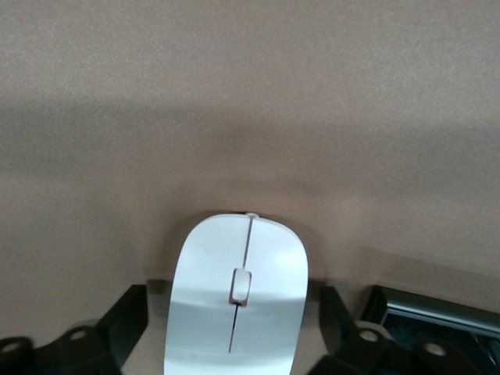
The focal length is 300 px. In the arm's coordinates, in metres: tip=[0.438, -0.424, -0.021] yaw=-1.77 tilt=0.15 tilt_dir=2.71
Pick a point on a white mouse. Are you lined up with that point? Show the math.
White mouse: pixel (238, 301)
Where the gripper would land: (233, 305)
Error right in the image ≈ 0.007 m
Error up in the image ≈ 0.028 m
Image right, in the arm's axes = (cos(yaw), sin(yaw)) = (cos(-1.77), sin(-1.77)) = (-0.198, -0.980)
Image up, in the arm's axes = (-sin(yaw), cos(yaw)) = (0.980, -0.198)
Move = error right * image right + error up * image up = 0.007 * (-0.198, -0.980) + 0.028 * (0.980, -0.198) = (0.026, -0.012) m
Target = tip + move = (0.438, -0.424) + (0.026, -0.012) = (0.464, -0.436) m
Distance to move = sqrt(0.026^2 + (-0.012)^2) = 0.029 m
Lined up (within 0.02 m)? 0.029 >= 0.02, so no
